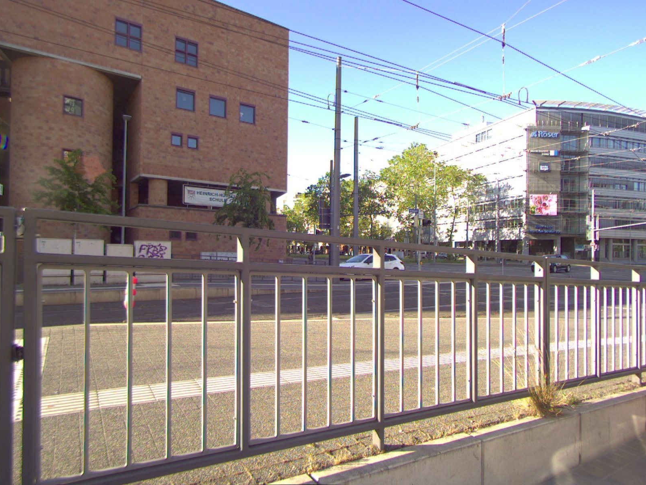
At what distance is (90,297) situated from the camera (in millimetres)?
9695

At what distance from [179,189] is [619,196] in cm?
7282

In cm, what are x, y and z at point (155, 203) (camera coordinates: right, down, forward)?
(-1202, -270, 2787)

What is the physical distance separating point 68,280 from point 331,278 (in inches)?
395

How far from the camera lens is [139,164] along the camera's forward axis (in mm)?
27292

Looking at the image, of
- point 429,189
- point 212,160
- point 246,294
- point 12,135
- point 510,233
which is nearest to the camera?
point 246,294

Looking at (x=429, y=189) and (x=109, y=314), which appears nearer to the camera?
(x=109, y=314)

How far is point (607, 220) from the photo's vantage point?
229ft

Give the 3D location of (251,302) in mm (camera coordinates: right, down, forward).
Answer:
(-1873, 1493, 10201)

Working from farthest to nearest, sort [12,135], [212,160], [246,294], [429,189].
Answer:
[429,189] → [212,160] → [12,135] → [246,294]

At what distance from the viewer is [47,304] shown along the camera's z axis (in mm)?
8871

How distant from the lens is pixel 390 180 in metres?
62.7

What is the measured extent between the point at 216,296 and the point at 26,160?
68.8 feet

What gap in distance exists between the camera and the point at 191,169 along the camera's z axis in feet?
96.8

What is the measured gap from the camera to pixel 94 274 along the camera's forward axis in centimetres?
1211

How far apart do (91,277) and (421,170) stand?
196ft

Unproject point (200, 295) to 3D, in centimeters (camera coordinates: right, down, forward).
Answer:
(-351, 146, 1119)

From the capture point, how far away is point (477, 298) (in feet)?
39.0

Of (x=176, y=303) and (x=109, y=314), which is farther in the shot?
(x=176, y=303)

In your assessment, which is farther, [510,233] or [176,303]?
[510,233]

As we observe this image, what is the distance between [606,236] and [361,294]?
74768 millimetres

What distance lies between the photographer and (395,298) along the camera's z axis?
11.2 metres

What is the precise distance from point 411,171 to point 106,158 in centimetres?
4894
